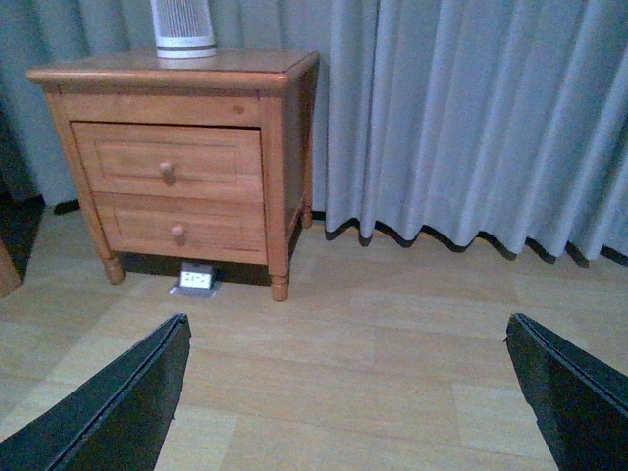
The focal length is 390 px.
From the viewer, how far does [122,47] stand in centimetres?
93.0

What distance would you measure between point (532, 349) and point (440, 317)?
0.849 m

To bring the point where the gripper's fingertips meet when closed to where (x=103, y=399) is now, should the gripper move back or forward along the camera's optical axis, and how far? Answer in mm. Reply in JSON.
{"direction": "back", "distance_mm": 31}

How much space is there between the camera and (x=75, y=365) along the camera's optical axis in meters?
0.757

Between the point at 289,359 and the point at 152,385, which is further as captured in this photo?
the point at 289,359

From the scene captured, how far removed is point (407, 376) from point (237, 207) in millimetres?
462

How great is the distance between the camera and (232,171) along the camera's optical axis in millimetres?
733

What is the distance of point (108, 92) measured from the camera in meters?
0.704

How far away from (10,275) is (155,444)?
1108mm

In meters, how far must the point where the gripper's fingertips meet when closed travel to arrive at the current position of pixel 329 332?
0.769

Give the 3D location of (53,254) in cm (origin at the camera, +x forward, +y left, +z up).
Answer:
(109.4, 73.7, -4.1)

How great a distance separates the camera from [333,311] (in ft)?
2.978

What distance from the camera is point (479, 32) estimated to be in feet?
2.640

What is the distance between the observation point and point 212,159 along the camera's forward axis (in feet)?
2.385

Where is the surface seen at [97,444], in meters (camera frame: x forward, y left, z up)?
(0.065, 0.037, -0.035)

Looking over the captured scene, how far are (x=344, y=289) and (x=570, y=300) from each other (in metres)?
0.545

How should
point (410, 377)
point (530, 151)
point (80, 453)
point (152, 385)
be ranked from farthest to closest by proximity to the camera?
point (530, 151)
point (410, 377)
point (152, 385)
point (80, 453)

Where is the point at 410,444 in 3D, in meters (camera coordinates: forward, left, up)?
(0.629, -0.156, -0.332)

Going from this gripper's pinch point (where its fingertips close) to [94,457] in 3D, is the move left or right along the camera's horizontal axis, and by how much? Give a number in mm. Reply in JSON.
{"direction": "left", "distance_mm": 45}

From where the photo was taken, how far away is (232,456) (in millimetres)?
610

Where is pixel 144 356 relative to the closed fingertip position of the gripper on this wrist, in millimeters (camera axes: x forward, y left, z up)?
(-19, 43, -2)

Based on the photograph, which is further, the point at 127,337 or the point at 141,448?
the point at 127,337

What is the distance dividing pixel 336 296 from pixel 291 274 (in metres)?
0.142

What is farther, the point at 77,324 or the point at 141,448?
the point at 77,324

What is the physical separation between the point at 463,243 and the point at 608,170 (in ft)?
1.157

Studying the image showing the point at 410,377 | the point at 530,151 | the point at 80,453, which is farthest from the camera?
the point at 530,151

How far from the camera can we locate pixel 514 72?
31.96 inches
